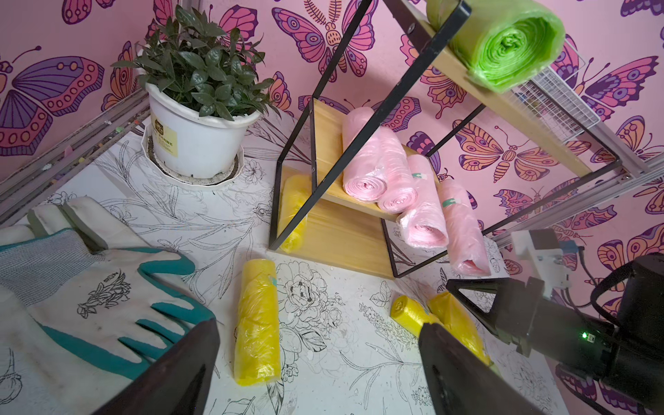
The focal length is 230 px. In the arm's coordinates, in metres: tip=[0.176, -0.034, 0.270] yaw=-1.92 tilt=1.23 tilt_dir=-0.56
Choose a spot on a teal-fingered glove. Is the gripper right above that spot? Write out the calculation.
Teal-fingered glove: at (95, 300)
Where the gripper would land: (206, 386)
Error right in the picture ~ -0.133 m
Error up in the picture ~ 0.062 m
Picture right, in the arm's axes = (cos(yaw), sin(yaw)) = (cos(-1.92), sin(-1.92)) = (-0.342, -0.940)
Picture up, in the arm's axes = (-sin(yaw), cos(yaw)) = (0.940, -0.342)
Move = error right * picture right + error up * picture up = -0.133 * (-0.342, -0.940) + 0.062 * (0.940, -0.342) = (0.104, 0.104) m
New position = tip + move = (0.176, -0.034) + (0.104, 0.104) = (0.280, 0.070) m
Distance to move = sqrt(0.104**2 + 0.104**2) = 0.147 m
Lined up (within 0.02 m)? 0.147 >= 0.02, so no
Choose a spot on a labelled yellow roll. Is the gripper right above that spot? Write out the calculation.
Labelled yellow roll: at (409, 313)
Where the gripper would land: (206, 386)
Error right in the picture ~ 0.315 m
Error up in the picture ~ 0.109 m
Picture right, in the arm's axes = (cos(yaw), sin(yaw)) = (cos(-1.92), sin(-1.92)) = (-0.342, -0.940)
Picture up, in the arm's axes = (-sin(yaw), cos(yaw)) = (0.940, -0.342)
Move = error right * picture right + error up * picture up = 0.315 * (-0.342, -0.940) + 0.109 * (0.940, -0.342) = (-0.005, -0.333) m
New position = tip + move = (0.176, -0.034) + (-0.005, -0.333) = (0.171, -0.367) m
Distance to move = sqrt((-0.005)**2 + (-0.333)**2) = 0.333 m
Lined up (within 0.02 m)? 0.333 >= 0.02, so no
